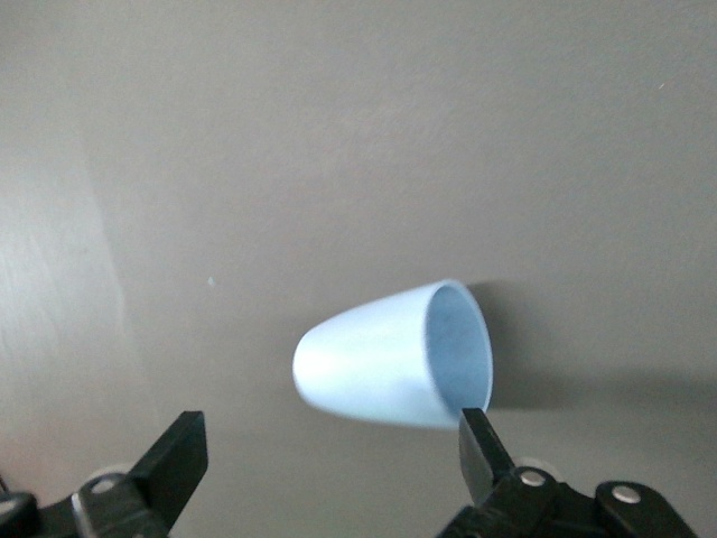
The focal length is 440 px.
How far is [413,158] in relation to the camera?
26.6 centimetres

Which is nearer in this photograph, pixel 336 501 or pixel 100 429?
pixel 336 501

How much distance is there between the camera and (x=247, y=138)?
1.073 feet

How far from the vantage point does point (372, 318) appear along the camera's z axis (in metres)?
0.234

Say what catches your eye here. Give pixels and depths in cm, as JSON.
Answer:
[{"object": "cup", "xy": [392, 356], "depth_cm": 21.3}]

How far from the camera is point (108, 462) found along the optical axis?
532 mm

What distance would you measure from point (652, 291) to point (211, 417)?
0.374 metres

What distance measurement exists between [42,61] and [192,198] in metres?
0.244

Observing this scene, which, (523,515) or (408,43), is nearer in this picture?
(523,515)

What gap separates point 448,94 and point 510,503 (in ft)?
0.714

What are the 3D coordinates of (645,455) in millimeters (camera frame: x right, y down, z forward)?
(153, 98, 233)

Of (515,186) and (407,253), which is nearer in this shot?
(515,186)

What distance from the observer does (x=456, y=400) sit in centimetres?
24.0

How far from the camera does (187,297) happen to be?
0.397 m

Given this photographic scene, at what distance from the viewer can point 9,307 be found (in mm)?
584

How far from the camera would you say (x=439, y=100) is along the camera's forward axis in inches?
9.92

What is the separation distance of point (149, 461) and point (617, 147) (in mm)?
237

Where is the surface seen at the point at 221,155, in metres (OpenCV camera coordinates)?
(-0.112, -0.094, 0.343)
